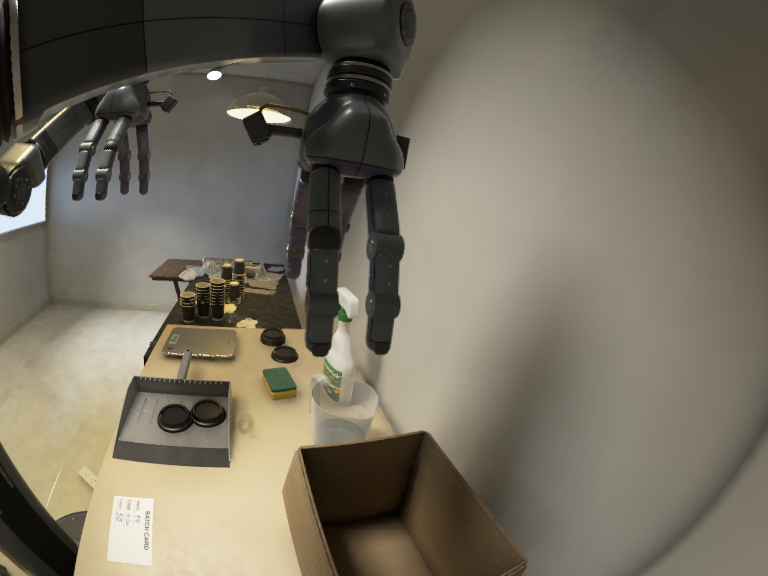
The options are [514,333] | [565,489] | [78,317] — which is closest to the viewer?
[565,489]

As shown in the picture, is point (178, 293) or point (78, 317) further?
point (78, 317)

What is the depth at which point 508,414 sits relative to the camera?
1.163ft

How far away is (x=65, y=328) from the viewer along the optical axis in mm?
1813

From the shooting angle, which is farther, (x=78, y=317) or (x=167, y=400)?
(x=78, y=317)

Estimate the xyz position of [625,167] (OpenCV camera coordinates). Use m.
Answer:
(0.235, -0.117, 0.219)

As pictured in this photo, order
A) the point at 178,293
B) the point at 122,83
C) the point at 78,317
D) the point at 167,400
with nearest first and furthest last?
the point at 122,83, the point at 167,400, the point at 178,293, the point at 78,317

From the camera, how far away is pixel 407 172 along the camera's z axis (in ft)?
2.144

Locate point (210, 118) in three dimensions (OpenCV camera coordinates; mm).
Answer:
(-1679, -1640, 2342)

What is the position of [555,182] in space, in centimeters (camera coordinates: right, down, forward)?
(19.8, -12.2, 30.4)

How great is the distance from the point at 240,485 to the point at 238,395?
26.6cm

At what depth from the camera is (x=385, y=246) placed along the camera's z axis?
0.208m

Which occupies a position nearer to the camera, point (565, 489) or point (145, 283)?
point (565, 489)

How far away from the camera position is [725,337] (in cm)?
13.0

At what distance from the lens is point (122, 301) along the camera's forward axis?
2.498 m

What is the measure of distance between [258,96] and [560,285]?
1.674 meters

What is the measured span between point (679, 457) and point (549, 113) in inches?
15.56

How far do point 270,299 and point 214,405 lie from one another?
130.5 cm

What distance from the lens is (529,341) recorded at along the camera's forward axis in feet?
1.106

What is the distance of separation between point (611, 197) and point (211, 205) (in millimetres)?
3153

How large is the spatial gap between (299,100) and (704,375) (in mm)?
3326

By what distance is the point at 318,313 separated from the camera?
19.2cm

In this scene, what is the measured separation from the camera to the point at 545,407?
0.302 metres
